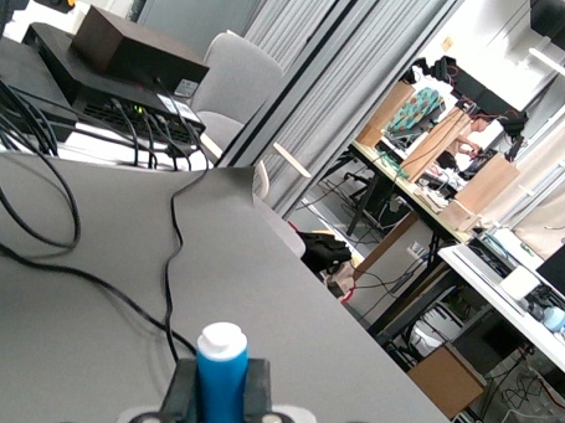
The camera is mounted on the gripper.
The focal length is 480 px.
### how far is it the blue marker at column 220, row 409 to the spot at column 49, row 3
Use cm.
110 cm

### Compared with the spot at column 492, row 154, is the blue marker at column 220, row 409 farther from the camera?
No

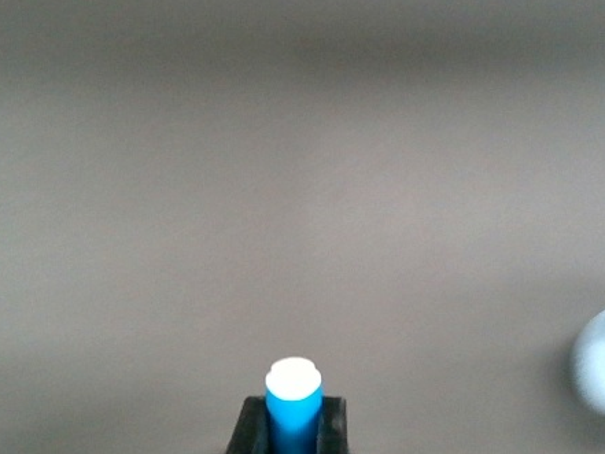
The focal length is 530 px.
### how far is it the spot at column 458, row 34 to the blue marker at column 294, row 446
Use cm.
31 cm

### Compared with the blue marker at column 294, row 446, is the spot at column 508, row 247 farther from the camera?
Yes

